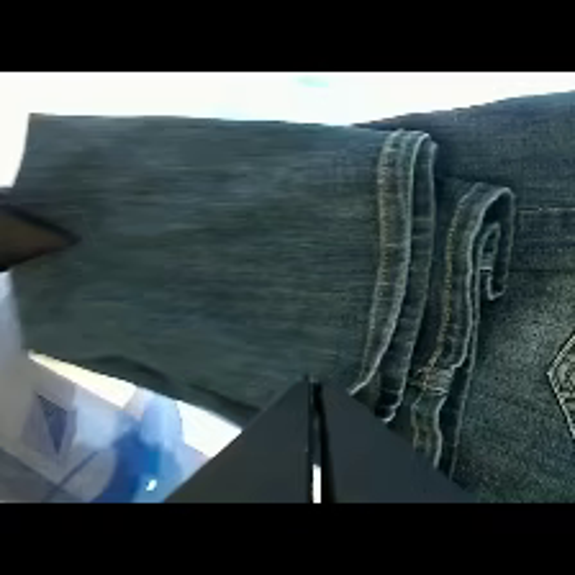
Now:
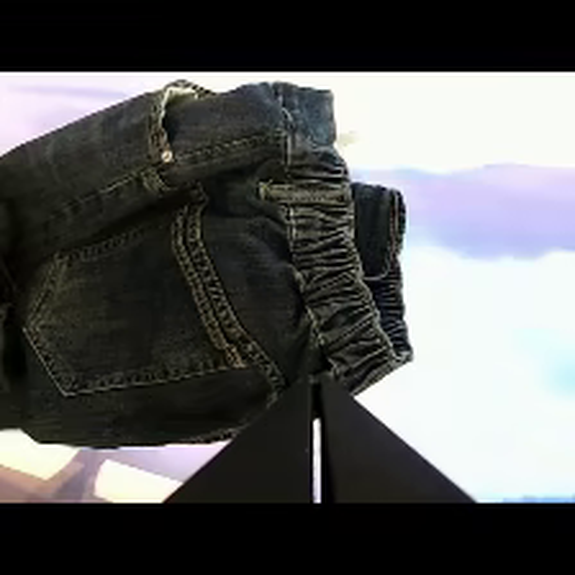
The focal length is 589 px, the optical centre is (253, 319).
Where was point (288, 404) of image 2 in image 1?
on the gripper
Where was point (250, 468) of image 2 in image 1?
on the gripper
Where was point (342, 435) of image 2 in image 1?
on the gripper
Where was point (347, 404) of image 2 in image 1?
on the gripper
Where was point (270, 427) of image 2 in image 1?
on the gripper
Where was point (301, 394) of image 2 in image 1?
on the gripper
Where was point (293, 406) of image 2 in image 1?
on the gripper
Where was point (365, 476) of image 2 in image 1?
on the gripper
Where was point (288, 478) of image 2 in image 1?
on the gripper
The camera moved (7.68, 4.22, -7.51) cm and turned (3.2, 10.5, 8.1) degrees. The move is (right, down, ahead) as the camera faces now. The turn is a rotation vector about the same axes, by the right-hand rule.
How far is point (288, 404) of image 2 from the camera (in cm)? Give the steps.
Same point in image 1: it moves with the camera, so can't triangulate
Depth ≈ 14.2 cm
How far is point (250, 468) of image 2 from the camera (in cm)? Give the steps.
Same point in image 1: it moves with the camera, so can't triangulate
Depth ≈ 10.9 cm
